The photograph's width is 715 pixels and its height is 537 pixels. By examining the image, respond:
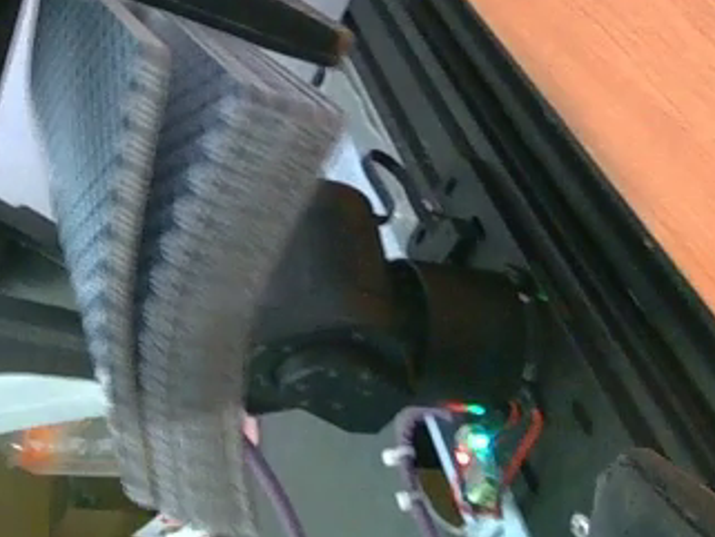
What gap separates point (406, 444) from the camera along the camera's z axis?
46.9 cm

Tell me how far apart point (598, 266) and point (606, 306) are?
0.02 m

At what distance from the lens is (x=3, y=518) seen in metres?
3.27

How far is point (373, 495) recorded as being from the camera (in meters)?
0.50

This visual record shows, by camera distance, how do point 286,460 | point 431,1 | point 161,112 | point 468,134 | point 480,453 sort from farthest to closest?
point 286,460
point 431,1
point 468,134
point 480,453
point 161,112

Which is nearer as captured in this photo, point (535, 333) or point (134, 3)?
point (134, 3)

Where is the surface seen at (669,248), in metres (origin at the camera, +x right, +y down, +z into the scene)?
(0.114, -0.008, 0.334)

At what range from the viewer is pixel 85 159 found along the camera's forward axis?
11.4 centimetres

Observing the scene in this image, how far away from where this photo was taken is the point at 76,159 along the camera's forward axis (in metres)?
0.12

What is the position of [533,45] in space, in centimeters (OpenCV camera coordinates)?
(8.3, -10.6, 41.5)

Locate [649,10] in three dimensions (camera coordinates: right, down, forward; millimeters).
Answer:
(116, -104, 354)

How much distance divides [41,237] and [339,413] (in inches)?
7.29

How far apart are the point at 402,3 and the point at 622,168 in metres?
0.24

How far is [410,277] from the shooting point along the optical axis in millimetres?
367

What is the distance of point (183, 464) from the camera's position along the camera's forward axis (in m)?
0.11

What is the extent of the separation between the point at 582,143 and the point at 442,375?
0.383ft

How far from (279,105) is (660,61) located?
11.45 inches

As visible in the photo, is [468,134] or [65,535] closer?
[468,134]

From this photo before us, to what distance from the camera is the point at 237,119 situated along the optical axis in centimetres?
9.2

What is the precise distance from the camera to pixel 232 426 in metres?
0.11

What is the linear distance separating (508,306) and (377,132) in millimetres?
203

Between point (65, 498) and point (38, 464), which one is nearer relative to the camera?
point (38, 464)

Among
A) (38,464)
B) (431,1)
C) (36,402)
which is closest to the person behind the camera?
(36,402)
